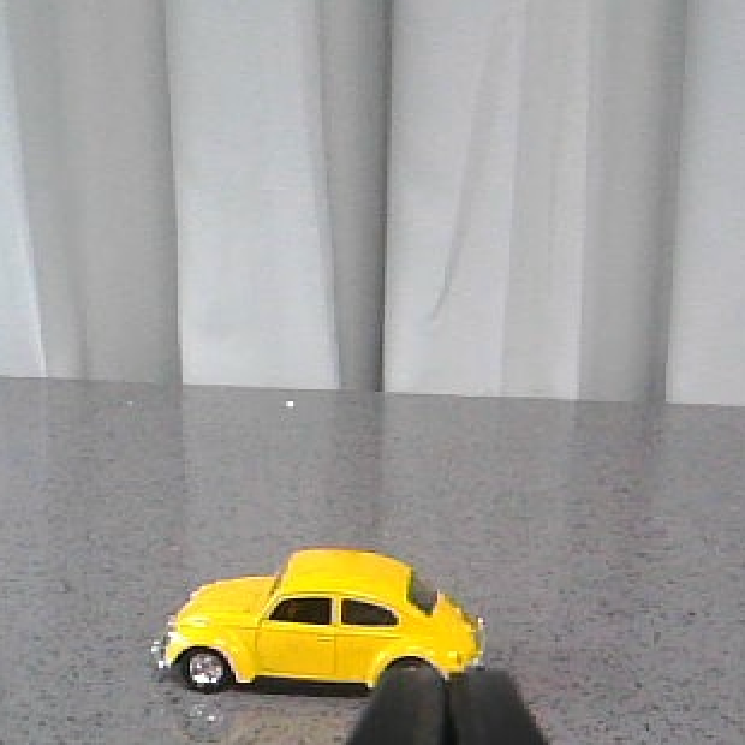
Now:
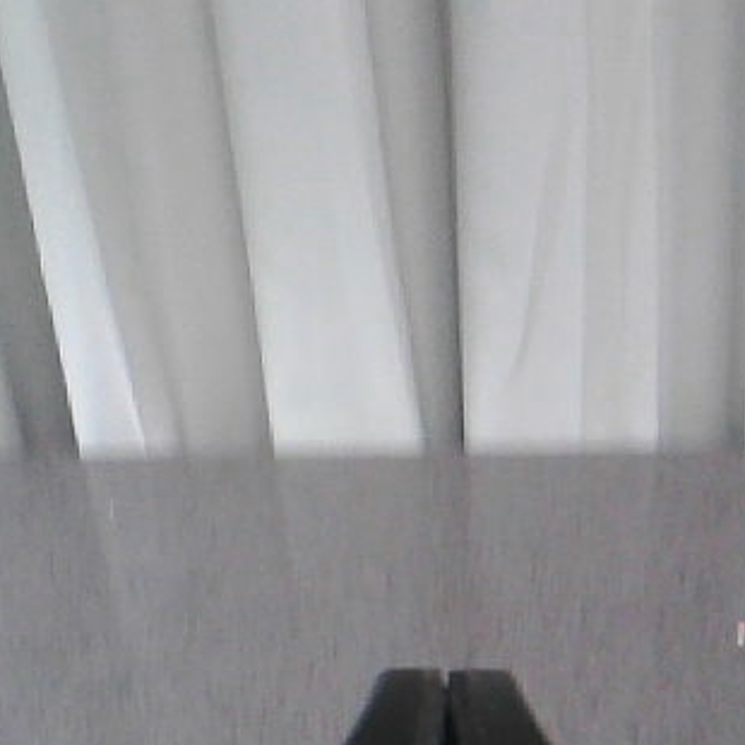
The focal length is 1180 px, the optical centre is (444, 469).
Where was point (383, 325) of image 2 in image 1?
[307, 256]
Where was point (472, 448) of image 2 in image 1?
[389, 397]
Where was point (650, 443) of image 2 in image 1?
[570, 394]
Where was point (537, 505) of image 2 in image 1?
[453, 434]
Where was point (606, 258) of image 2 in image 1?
[536, 197]
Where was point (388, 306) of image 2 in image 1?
[314, 235]
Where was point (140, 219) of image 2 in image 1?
[67, 130]
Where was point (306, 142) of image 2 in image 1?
[245, 54]
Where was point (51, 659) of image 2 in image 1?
out of view
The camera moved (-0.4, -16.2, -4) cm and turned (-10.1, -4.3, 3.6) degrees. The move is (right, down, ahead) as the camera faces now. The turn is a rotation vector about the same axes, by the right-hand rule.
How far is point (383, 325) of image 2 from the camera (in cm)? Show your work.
Match in image 1: (307, 256)
Lens distortion: small
With the camera's turn undone = (307, 256) rotated by (10.1, 4.3, -3.6) degrees = (371, 41)
Parallax in y = 41 - 325 = -284 px
Pixels from centre = 41 - 469 = -428 px
Depth = (focal length * move down - pixels from centre * move ahead) / parallax = (1180 * (-16.2) - (-428) * (-4)) / (-284) = (-19116 - 1712) / (-284) = -20828 / (-284) = 73.3 cm
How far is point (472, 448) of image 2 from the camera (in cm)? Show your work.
Match in image 1: (389, 397)
Lens distortion: small
With the camera's turn undone = (389, 397) rotated by (10.1, 4.3, -3.6) degrees = (466, 185)
Parallax in y = 185 - 448 = -263 px
Pixels from centre = 185 - 469 = -284 px
Depth = (focal length * move down - pixels from centre * move ahead) / parallax = (1180 * (-16.2) - (-284) * (-4)) / (-263) = (-19116 - 1136) / (-263) = -20252 / (-263) = 77.0 cm
